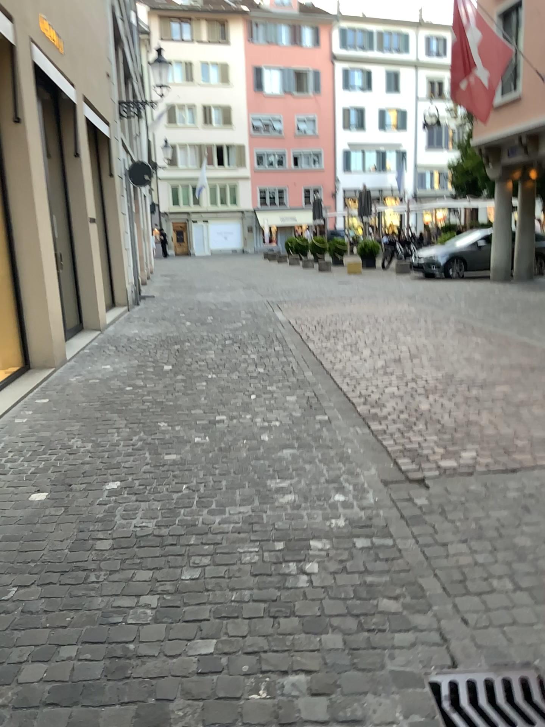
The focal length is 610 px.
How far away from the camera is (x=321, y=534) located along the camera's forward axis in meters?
2.79

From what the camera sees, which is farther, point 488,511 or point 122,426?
point 122,426

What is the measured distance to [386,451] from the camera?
388 centimetres

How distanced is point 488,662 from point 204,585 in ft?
3.46

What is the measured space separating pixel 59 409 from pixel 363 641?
357cm

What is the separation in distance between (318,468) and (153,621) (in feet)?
5.34

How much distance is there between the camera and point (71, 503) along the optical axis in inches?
125

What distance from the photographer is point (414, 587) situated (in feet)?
7.68

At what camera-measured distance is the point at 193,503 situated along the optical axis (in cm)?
315

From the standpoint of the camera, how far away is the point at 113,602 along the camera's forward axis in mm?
2275

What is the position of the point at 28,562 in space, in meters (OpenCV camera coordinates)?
(-1.03, 0.87, 2.56)

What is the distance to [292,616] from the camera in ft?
7.12

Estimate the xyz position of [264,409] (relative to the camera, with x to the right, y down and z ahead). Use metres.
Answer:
(-0.06, 0.42, 4.74)

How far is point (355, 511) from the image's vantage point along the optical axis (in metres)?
3.02

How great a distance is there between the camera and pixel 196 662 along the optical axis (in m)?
1.95

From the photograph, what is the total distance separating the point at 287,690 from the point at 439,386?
3465 mm

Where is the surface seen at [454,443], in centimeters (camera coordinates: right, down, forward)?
(120, 57, 397)

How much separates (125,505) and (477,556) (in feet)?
5.66

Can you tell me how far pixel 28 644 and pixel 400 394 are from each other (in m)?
3.40
